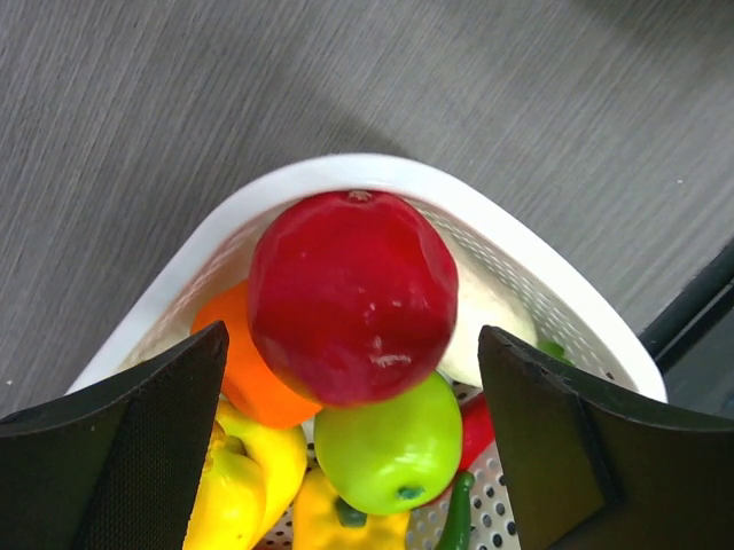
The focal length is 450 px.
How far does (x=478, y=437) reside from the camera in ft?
0.847

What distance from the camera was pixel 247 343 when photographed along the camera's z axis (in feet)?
0.623

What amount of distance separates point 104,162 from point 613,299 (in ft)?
0.974

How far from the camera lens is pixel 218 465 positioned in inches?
8.38

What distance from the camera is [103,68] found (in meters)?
0.202

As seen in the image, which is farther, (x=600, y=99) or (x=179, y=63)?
(x=600, y=99)

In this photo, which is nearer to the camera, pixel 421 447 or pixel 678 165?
pixel 421 447

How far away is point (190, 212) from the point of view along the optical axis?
0.231 metres

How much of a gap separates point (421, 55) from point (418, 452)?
18.8cm

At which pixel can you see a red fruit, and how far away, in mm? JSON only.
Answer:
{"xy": [346, 296], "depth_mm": 134}

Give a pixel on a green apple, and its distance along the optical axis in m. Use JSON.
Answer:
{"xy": [392, 448], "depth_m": 0.209}

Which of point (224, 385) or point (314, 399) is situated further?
point (224, 385)

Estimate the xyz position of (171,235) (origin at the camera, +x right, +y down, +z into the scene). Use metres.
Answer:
(-0.103, -0.022, 0.235)

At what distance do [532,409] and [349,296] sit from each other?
0.059 m

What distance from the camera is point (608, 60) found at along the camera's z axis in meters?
0.224

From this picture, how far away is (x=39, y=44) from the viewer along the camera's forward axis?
0.644 feet

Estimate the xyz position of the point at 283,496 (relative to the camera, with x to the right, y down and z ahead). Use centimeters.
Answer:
(-4.7, 12.3, 25.1)

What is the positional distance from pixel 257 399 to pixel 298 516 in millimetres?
108

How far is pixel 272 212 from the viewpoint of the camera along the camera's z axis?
0.504 ft
